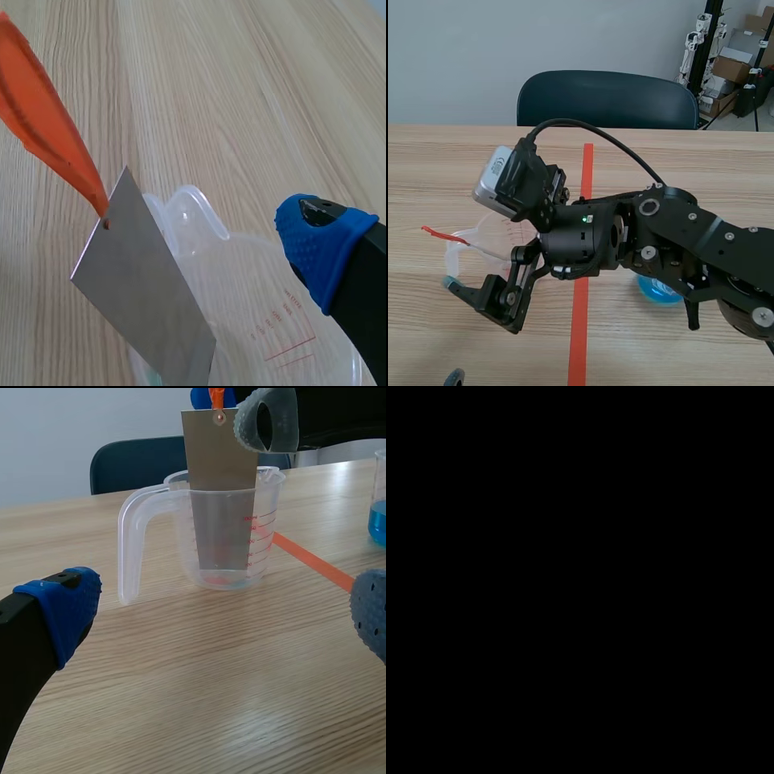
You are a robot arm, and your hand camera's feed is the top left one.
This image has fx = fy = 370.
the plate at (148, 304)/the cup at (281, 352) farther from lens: The cup
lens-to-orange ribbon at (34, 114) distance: 0.089 metres
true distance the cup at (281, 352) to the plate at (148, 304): 0.094 metres
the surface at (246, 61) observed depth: 0.426 metres
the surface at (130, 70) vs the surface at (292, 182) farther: The surface at (130, 70)
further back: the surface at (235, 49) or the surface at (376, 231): The surface at (235, 49)
